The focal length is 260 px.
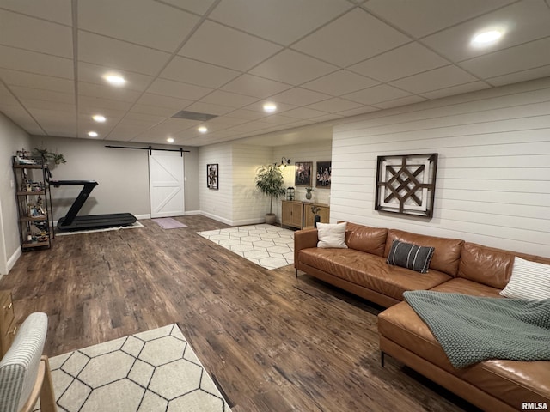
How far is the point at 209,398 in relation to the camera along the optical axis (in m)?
1.85

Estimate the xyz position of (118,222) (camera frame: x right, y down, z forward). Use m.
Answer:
(-4.24, 0.45, 7.16)

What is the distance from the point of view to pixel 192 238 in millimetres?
6305

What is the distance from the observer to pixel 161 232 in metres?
6.89

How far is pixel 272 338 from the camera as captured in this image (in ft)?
8.38

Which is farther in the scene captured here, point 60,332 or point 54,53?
point 60,332

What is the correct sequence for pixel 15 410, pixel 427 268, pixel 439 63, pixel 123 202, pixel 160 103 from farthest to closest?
pixel 123 202
pixel 160 103
pixel 427 268
pixel 439 63
pixel 15 410

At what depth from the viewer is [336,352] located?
236 centimetres

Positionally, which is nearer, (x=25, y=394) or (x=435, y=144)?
(x=25, y=394)

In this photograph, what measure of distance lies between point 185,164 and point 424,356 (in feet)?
29.2

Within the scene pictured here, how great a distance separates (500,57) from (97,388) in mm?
3961

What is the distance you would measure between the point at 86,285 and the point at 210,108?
3.02 m

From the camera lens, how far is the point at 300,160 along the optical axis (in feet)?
24.1

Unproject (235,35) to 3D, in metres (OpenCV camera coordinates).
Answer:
(-0.27, -1.16, 1.80)

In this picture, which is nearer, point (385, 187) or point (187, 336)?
point (187, 336)

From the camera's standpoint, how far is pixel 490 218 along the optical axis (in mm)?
2938

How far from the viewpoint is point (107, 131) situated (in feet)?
20.2

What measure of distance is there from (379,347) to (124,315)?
2.66 meters

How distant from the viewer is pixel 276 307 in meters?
3.13

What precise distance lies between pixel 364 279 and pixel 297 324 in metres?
0.91

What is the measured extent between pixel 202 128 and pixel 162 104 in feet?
6.14

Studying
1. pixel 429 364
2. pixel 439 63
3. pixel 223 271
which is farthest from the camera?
pixel 223 271

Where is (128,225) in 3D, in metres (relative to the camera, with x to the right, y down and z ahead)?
(-4.15, 0.55, 7.49)
